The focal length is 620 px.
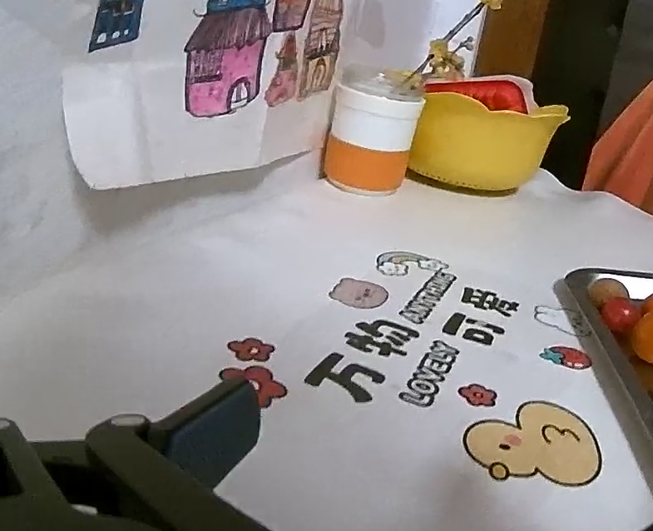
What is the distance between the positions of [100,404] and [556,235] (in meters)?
0.446

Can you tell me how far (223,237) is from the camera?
0.409 m

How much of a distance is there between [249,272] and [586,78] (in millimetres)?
750

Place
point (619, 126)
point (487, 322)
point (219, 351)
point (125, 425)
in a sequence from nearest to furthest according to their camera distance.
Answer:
point (125, 425) < point (219, 351) < point (487, 322) < point (619, 126)

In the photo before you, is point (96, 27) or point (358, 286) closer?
point (96, 27)

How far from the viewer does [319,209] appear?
49.7 cm

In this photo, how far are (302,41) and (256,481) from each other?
13.88 inches

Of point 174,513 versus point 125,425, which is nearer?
point 174,513

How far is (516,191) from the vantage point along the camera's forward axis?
665 mm

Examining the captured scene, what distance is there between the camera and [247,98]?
417mm

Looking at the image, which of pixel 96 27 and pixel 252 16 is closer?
pixel 96 27

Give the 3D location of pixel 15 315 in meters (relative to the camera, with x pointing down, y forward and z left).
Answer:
(0.025, 0.265, 0.149)

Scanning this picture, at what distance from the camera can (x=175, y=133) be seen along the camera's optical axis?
364 mm

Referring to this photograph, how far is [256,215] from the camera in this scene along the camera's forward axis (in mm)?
458

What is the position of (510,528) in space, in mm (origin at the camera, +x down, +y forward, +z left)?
(93, 197, -61)

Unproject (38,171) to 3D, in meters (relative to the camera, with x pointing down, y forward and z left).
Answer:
(-0.045, 0.288, 0.149)

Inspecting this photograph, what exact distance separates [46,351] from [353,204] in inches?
12.91

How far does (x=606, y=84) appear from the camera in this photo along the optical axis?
2.867ft

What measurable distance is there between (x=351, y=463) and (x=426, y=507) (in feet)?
0.111

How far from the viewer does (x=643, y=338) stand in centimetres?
32.0

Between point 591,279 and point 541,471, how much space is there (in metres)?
0.227

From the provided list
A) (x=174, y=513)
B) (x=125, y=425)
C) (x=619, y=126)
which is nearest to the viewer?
(x=174, y=513)

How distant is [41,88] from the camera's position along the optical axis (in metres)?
0.272
